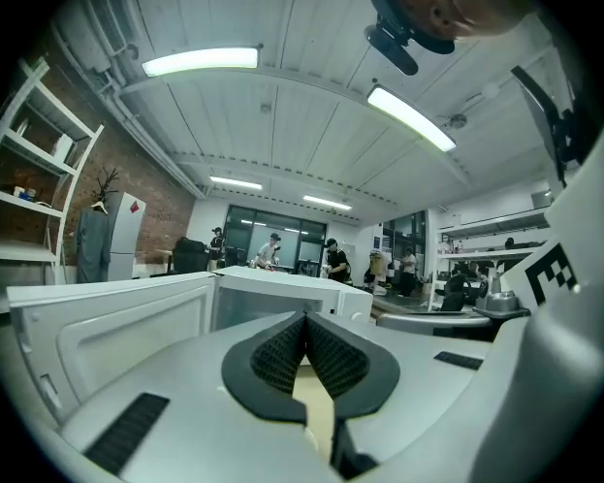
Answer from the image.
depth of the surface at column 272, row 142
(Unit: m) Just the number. 2.15
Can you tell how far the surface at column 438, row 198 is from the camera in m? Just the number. 2.60
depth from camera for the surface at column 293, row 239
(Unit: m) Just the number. 4.80
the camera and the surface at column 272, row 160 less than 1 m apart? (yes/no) No.
